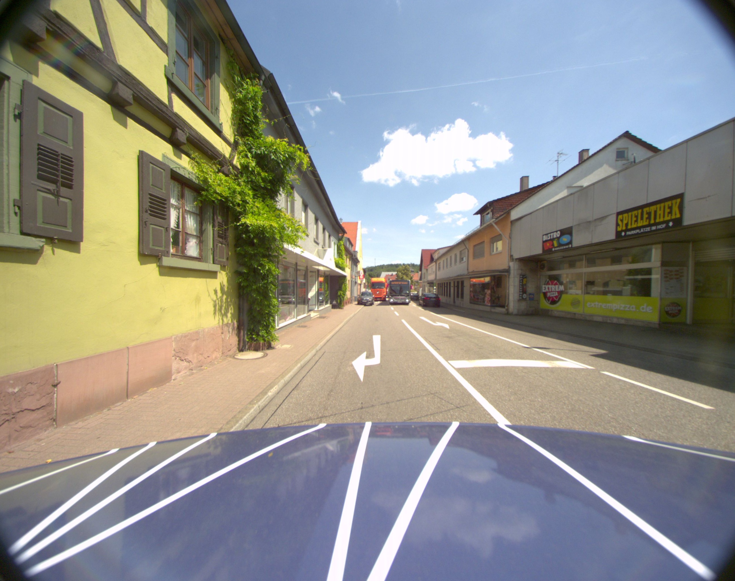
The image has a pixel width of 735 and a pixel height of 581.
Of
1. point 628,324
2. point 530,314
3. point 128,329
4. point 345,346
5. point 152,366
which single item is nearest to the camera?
point 128,329

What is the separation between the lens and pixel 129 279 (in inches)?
135

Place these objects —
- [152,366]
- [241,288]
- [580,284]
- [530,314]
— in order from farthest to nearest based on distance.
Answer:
[530,314], [580,284], [241,288], [152,366]

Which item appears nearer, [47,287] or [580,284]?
[47,287]

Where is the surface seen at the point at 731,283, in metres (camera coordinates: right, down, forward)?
(13.38, -0.36, 9.52)

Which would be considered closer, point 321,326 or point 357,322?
point 321,326

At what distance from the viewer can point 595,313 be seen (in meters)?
12.2

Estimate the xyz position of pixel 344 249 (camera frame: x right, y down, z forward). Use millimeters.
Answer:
(-2192, -3985, 23568)

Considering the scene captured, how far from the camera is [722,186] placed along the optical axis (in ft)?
22.3

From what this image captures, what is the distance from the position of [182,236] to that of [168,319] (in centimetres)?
152

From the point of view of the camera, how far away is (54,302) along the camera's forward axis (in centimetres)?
265

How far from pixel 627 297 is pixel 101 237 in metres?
16.0

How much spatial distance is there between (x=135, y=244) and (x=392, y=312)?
18.4 meters

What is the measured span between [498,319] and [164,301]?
640 inches

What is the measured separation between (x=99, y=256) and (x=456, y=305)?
2911 centimetres

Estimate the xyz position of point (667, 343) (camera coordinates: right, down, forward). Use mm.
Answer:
(9054, 1508, 7820)

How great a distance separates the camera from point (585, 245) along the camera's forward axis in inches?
437

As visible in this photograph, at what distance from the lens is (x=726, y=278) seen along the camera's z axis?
31.6ft

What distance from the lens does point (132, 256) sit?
3.39 meters

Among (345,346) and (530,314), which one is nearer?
(345,346)

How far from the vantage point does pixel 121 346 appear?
3.37 metres

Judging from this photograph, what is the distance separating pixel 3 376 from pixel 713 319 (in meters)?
17.6

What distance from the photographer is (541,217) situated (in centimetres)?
1398
